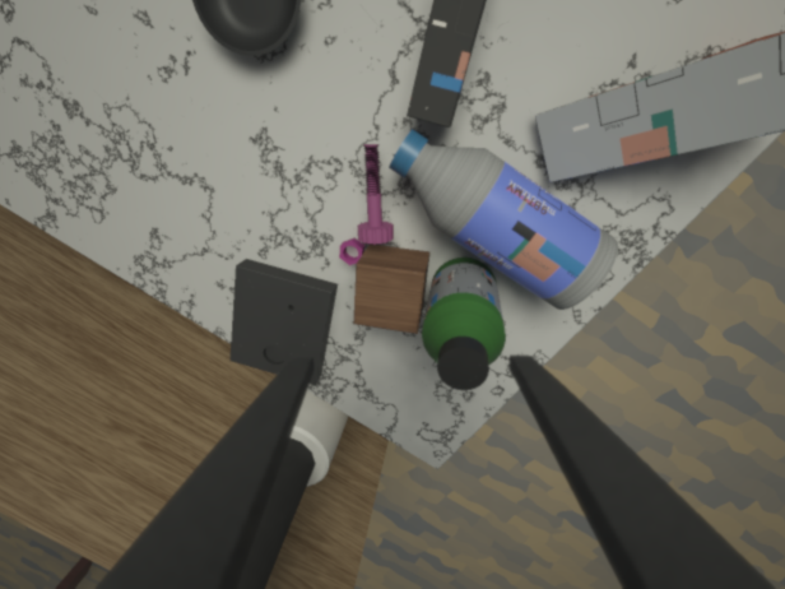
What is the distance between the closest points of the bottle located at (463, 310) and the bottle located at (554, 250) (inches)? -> 0.4 inches
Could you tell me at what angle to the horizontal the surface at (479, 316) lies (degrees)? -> 58°
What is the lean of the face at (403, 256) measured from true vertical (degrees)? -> 0°
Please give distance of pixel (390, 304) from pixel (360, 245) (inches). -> 2.5 inches
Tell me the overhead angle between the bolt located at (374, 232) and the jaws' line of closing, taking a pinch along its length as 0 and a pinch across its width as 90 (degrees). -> 89°
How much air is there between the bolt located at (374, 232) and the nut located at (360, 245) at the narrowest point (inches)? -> 0.3 inches
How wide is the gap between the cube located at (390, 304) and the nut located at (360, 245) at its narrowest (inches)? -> 0.2 inches
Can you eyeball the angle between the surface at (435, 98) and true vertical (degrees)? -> 90°
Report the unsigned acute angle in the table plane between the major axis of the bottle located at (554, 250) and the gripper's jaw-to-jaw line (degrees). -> 33°
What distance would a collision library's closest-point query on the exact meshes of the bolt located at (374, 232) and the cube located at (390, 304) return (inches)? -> 0.3 inches
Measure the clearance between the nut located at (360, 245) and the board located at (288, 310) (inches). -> 1.0 inches
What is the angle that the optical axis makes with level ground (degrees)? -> 64°
